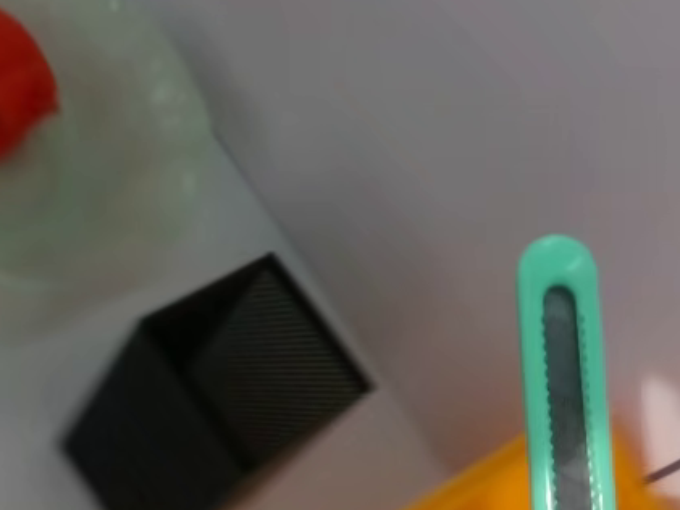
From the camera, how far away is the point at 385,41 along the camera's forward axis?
0.46 meters

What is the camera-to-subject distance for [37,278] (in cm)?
46.8

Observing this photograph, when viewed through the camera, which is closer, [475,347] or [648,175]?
[648,175]

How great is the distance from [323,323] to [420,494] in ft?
0.53

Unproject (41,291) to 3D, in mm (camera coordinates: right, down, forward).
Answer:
(-141, 17, 465)

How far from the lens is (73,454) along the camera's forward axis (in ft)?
1.37

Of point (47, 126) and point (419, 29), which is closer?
point (419, 29)

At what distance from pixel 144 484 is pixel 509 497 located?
0.576 feet

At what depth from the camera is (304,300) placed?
398mm

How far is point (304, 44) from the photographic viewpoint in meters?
0.50

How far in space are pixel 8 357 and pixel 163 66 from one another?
0.583 ft

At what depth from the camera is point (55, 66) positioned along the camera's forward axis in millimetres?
521

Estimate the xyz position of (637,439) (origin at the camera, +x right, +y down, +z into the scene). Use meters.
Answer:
(0.133, 0.083, 0.438)

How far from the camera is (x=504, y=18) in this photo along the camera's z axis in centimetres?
41.4

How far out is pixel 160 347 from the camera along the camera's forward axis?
375 millimetres

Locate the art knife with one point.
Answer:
[569, 446]

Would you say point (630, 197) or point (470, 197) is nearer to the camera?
point (630, 197)

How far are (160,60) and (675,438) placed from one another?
320 millimetres
